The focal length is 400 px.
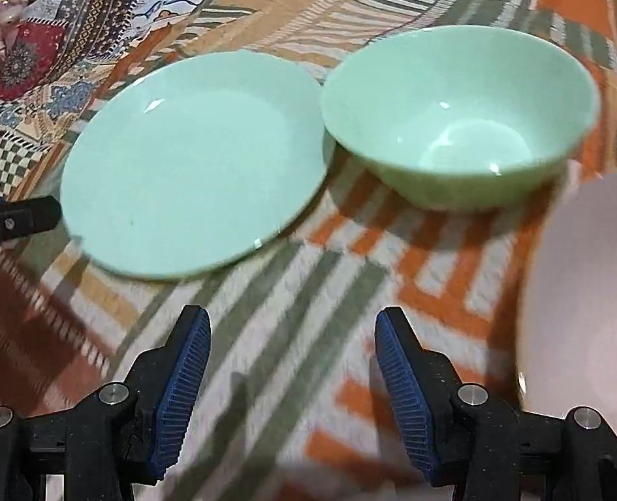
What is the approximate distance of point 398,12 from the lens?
336mm

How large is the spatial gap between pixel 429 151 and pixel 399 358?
0.506 feet

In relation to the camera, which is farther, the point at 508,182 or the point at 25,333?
the point at 25,333

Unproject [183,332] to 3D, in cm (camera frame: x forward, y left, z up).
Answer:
(10.2, 3.3, -2.2)

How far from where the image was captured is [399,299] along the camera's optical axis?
0.176 m

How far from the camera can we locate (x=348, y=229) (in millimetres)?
205

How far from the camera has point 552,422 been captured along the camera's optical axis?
0.072 m

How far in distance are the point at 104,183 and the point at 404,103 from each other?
0.197 meters

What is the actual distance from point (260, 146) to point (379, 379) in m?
0.161

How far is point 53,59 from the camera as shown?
54.1cm

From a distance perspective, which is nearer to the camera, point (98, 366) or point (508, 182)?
point (508, 182)

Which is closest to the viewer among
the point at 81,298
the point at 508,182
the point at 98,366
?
the point at 508,182

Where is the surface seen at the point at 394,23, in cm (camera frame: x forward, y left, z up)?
(32.0, -8.0, 20.5)

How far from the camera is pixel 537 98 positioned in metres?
0.210

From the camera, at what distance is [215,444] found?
0.523ft

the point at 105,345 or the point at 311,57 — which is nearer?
the point at 105,345

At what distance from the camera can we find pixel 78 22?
53.4cm

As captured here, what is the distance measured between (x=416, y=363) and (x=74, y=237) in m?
0.211

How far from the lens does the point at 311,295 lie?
7.53 inches

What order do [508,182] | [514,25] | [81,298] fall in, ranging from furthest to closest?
[514,25] > [81,298] > [508,182]

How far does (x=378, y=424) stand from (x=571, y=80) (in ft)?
0.690

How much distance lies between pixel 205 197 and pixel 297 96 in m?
0.097

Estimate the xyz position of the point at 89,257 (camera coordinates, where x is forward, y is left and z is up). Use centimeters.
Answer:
(21.4, 12.9, -0.6)
